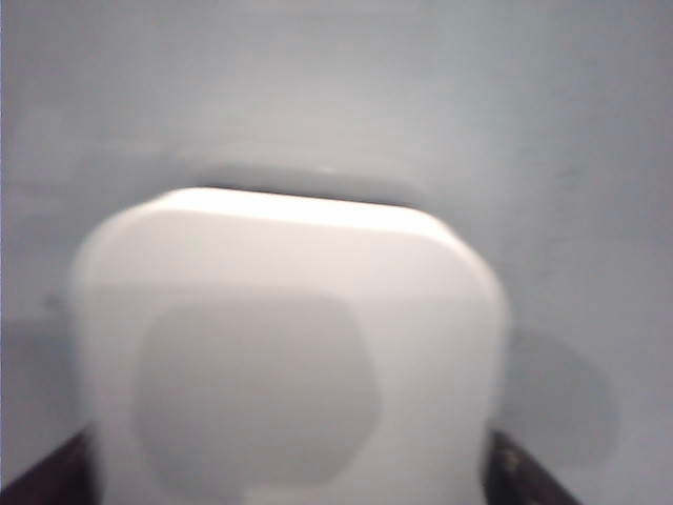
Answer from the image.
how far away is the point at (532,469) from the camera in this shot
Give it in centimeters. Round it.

9

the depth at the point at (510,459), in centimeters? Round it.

9

